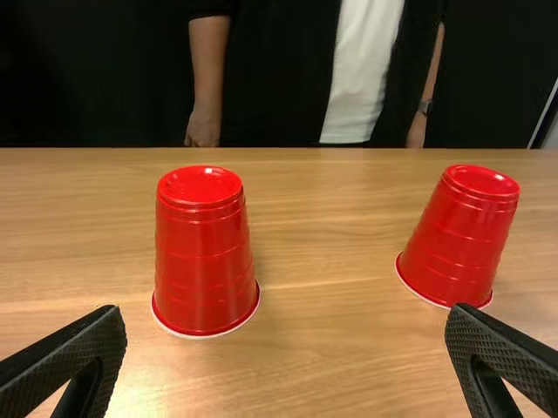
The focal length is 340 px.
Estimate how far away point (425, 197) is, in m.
0.505
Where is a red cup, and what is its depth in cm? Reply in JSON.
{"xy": [448, 261], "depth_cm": 30.1}
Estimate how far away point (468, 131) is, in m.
1.029
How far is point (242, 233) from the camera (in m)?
0.259
